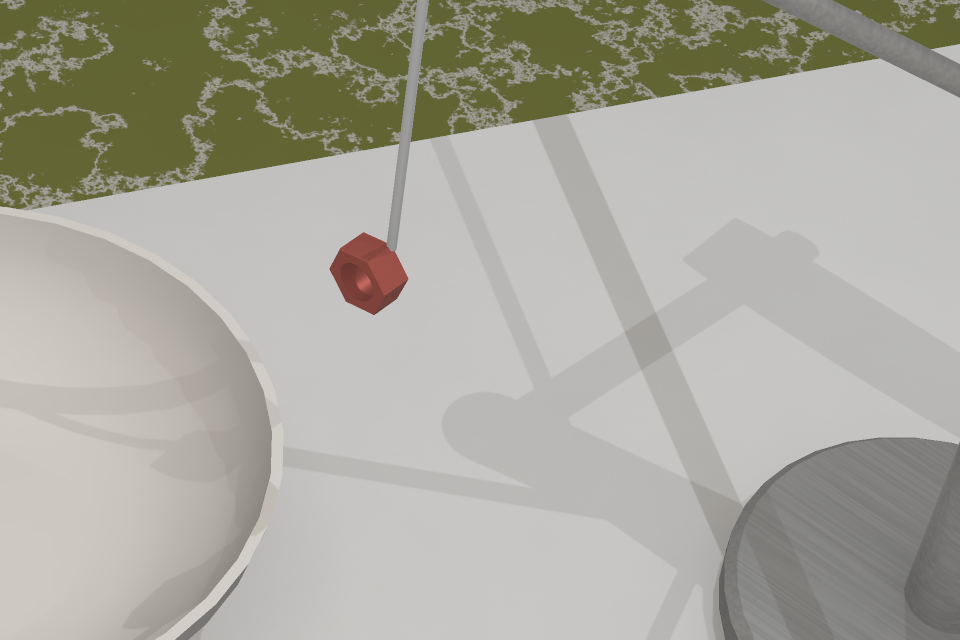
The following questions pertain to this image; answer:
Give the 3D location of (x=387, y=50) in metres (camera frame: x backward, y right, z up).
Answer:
(-1.826, -0.069, 0.201)

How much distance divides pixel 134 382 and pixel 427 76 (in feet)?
3.764

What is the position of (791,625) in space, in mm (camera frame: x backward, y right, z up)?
(-653, 83, -81)

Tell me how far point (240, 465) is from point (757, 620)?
144 mm

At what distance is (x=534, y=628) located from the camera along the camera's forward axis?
0.660m

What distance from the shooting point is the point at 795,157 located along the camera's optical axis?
2.657 feet

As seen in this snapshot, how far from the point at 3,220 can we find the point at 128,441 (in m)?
0.071

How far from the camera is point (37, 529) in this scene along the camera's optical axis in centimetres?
65.9

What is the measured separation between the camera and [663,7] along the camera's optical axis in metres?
1.902

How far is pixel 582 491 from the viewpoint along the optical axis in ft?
2.285

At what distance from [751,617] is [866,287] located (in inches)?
6.09

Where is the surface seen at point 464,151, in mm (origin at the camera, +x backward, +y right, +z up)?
(-793, -5, 55)

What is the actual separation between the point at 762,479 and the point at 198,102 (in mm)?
1108

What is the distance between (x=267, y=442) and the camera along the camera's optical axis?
2.093ft

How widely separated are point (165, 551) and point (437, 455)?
9.0cm

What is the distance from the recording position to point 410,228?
0.764 meters

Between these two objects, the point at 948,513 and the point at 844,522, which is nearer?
the point at 948,513

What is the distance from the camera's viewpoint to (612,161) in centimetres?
79.8

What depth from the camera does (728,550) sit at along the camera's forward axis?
672 millimetres
